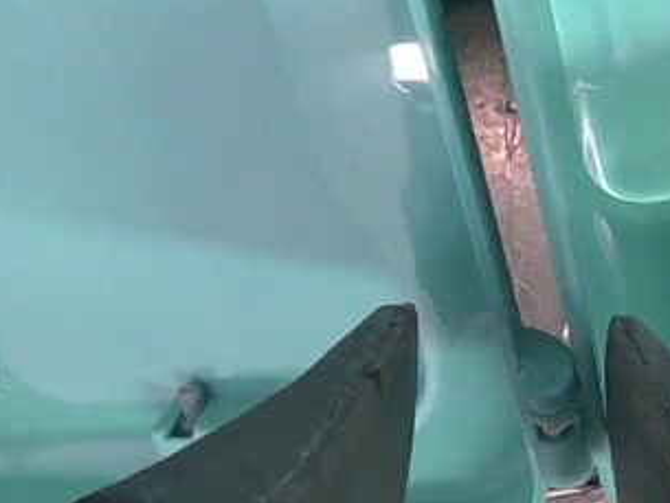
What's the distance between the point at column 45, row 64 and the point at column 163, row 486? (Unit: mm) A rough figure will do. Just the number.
140
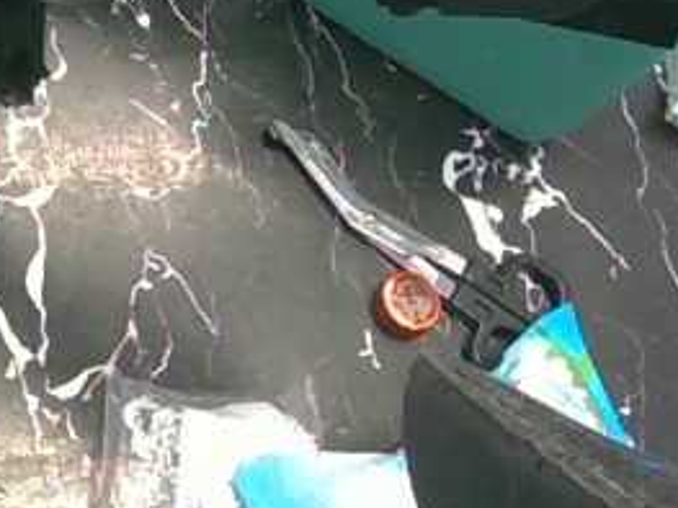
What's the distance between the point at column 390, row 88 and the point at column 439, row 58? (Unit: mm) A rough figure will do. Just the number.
24
